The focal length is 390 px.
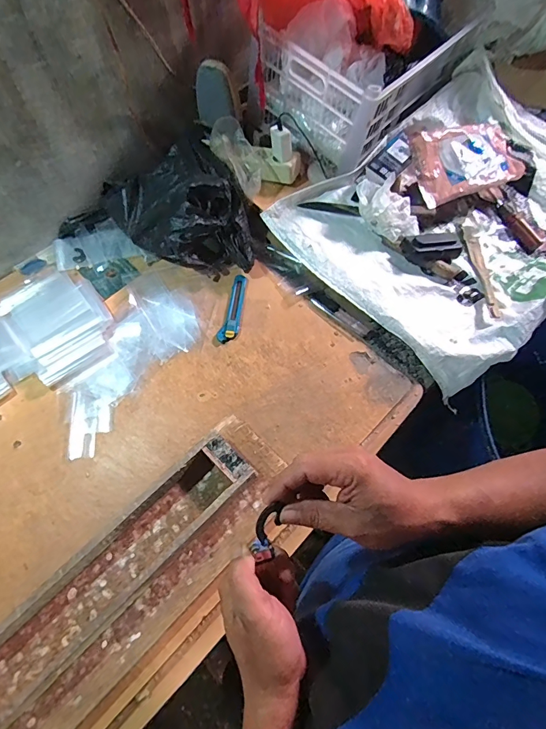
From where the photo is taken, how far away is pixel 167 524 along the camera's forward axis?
54.2 centimetres

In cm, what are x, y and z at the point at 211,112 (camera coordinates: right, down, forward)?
(-12.0, -49.2, 76.6)

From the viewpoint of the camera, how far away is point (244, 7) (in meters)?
0.588

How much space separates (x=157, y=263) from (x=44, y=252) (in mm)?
226

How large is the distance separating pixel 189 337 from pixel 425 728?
578 mm

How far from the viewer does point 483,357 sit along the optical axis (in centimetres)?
64.4

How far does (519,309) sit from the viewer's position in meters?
0.664

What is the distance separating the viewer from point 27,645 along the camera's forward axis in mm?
481

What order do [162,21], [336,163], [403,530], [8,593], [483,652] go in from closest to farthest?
[483,652]
[403,530]
[8,593]
[162,21]
[336,163]

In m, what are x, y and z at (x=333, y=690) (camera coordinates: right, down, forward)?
(0.044, 0.237, 0.286)

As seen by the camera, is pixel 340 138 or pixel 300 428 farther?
pixel 340 138

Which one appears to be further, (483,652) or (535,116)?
(535,116)

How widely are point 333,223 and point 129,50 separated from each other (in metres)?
0.434

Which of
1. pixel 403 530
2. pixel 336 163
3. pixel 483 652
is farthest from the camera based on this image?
pixel 336 163

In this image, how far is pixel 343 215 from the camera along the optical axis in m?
0.753

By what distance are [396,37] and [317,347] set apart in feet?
1.801

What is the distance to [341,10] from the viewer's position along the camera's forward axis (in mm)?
668

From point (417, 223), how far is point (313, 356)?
315 millimetres

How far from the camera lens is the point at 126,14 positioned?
0.588 m

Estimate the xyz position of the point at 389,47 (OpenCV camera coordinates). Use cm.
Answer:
(20.6, -56.1, 69.5)

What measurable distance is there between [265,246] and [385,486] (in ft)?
1.918

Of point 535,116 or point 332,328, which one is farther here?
point 535,116

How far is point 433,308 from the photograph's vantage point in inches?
26.76
